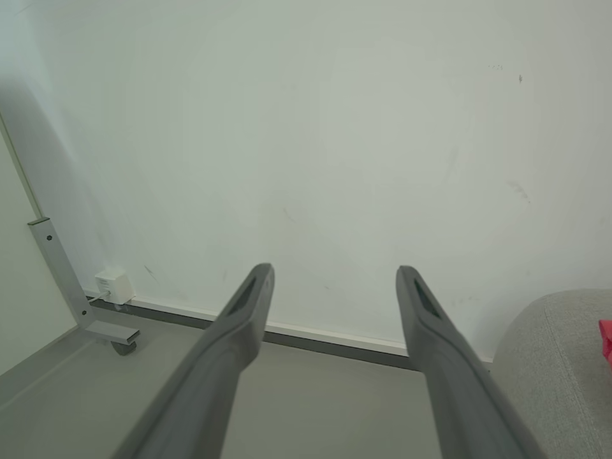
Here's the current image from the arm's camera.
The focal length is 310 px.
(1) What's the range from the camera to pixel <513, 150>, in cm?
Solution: 46.0 cm.
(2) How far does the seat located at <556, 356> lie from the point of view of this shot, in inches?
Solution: 11.6 in.
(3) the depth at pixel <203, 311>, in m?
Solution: 0.923 m.
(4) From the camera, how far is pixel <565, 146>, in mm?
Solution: 429 mm.
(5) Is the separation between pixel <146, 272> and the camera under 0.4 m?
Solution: No.
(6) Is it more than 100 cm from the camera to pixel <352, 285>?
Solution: No.
